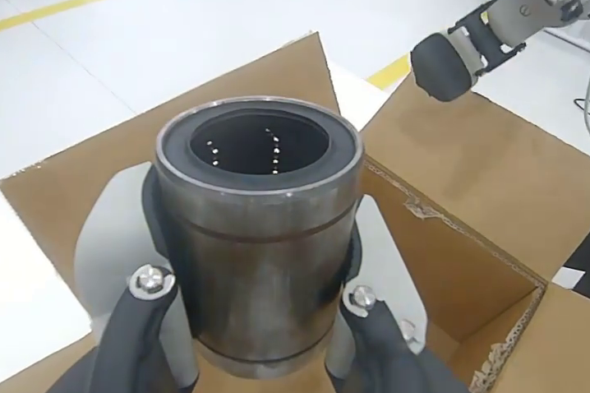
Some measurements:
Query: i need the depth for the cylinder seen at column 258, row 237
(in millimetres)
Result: About 87 mm from the camera.
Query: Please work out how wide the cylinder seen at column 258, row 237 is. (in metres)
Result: Around 0.052 m across.
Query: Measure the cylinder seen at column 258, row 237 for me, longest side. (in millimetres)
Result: 82 mm.
